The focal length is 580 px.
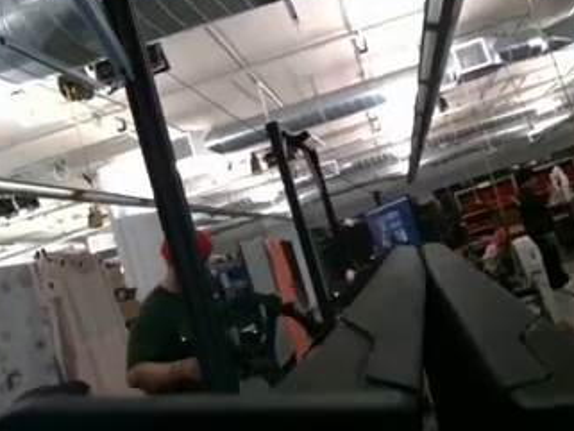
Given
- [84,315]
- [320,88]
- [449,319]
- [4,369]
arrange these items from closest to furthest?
[449,319], [4,369], [84,315], [320,88]

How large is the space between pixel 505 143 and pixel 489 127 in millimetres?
220

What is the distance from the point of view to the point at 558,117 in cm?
526.0

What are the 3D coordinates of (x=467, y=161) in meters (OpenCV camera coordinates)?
(1.739, -0.514, 5.416)

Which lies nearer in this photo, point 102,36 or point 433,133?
point 102,36

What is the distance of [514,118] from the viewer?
531.9 centimetres

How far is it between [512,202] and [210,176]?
2.834 m

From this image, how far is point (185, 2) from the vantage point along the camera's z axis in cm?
286.6

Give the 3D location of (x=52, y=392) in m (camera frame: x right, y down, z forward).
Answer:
(-1.114, 0.846, 2.995)

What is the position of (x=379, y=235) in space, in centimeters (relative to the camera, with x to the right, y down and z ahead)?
(60.8, 12.4, 373.9)

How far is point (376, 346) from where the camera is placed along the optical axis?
67mm

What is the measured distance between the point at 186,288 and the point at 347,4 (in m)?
3.401

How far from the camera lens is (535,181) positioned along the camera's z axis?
5303 millimetres

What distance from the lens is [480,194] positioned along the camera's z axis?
5341mm

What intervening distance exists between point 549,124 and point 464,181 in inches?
39.23

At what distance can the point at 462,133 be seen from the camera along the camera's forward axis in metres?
5.404

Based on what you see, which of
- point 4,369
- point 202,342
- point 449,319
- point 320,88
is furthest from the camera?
point 320,88

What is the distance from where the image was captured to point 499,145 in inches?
211.26

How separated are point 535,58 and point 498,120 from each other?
26.83 inches

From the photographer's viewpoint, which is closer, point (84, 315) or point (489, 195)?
point (84, 315)

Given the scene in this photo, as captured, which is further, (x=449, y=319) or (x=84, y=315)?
(x=84, y=315)

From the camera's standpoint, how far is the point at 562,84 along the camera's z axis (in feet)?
17.038

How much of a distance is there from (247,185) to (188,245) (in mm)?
4641
